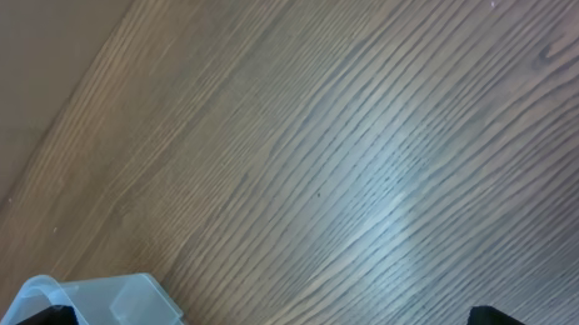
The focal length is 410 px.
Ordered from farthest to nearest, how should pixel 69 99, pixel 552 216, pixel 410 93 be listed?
1. pixel 69 99
2. pixel 410 93
3. pixel 552 216

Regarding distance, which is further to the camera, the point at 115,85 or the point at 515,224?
the point at 115,85

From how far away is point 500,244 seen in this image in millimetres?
328

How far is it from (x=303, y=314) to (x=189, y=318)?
132 mm

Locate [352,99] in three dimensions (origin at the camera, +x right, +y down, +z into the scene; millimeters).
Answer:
(56, -57, 377)

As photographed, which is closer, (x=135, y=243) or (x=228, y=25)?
(x=228, y=25)

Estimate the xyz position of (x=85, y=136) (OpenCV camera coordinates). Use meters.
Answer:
(-0.255, -0.032, 0.493)

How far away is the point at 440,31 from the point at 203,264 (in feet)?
1.040

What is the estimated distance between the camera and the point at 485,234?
33.2 cm

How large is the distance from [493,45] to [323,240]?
0.711 feet

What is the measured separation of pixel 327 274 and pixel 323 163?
0.104 metres

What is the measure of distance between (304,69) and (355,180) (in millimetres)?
117

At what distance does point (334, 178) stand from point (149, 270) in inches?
9.39

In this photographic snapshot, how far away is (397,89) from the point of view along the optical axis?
364mm

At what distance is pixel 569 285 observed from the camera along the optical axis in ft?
1.019

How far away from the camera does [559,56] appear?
32.2 centimetres

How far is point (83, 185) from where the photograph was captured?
49.1 centimetres

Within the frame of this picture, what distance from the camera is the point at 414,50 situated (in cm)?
36.0

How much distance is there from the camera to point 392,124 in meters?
0.363

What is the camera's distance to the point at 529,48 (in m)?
0.330

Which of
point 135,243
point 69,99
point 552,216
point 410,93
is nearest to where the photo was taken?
point 552,216

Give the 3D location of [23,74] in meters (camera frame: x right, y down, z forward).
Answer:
(-0.302, -0.100, 0.444)

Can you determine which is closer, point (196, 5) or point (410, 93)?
point (410, 93)
